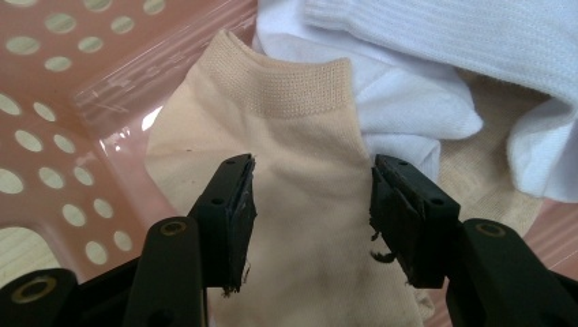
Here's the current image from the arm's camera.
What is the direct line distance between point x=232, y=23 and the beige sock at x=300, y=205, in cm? Looks like 9.0 cm.
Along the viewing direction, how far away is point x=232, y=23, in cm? It's about 13.8 cm away.
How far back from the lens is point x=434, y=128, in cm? 9.8 cm or so.
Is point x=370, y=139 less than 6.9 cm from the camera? No
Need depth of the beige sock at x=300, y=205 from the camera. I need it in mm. It's 117 mm away.
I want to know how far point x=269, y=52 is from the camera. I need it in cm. That's 12.3 cm.
